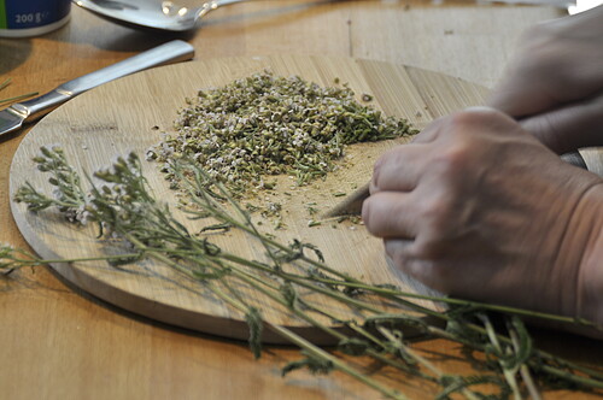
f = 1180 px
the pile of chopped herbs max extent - 12 centimetres
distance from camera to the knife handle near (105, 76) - 62 centimetres
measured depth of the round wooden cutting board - 57 centimetres
